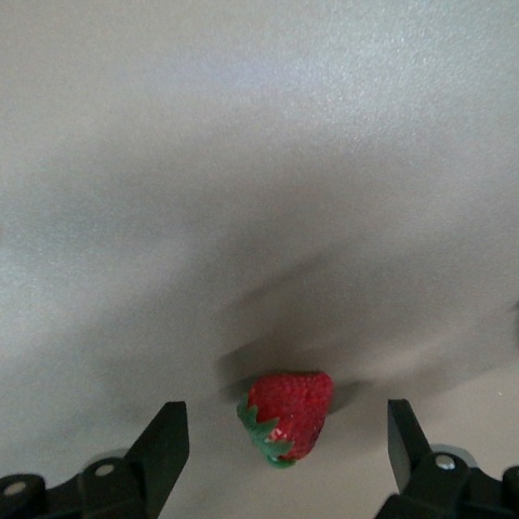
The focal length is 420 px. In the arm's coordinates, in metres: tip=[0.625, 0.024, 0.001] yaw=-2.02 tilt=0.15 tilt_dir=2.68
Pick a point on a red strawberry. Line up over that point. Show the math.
Red strawberry: at (282, 411)
Spot straight below the gripper: (287, 413)
Error right in the image ≈ 0.000 m
Error up in the image ≈ 0.012 m
Image right, in the arm's axes = (cos(yaw), sin(yaw)) = (cos(-2.02), sin(-2.02)) = (-0.434, -0.901)
Image up, in the arm's axes = (-sin(yaw), cos(yaw)) = (0.901, -0.434)
Move = error right · image right + error up · image up = 0.000 · (-0.434, -0.901) + 0.012 · (0.901, -0.434) = (0.011, -0.005) m
Goal = tip + move = (0.625, 0.024) + (0.011, -0.005) = (0.636, 0.019) m
Distance to move = √(0.011² + (-0.005)²) = 0.012 m
Lined up before moving (within 0.02 m)? 0.012 < 0.02, so yes
